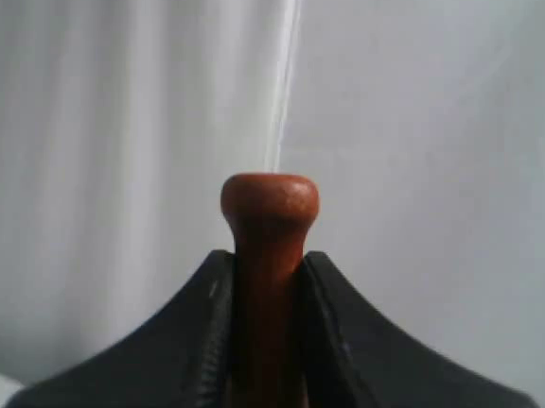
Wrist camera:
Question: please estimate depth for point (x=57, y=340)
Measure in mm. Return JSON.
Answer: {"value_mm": 792}

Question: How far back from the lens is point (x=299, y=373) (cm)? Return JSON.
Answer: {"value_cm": 6.4}

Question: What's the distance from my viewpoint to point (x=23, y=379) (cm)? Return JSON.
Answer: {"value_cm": 82.4}

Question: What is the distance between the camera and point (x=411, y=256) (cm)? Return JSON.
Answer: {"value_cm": 59.0}

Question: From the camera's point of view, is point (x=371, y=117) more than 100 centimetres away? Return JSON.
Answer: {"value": false}

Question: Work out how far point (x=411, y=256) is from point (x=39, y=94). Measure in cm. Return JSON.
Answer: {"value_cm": 63.6}

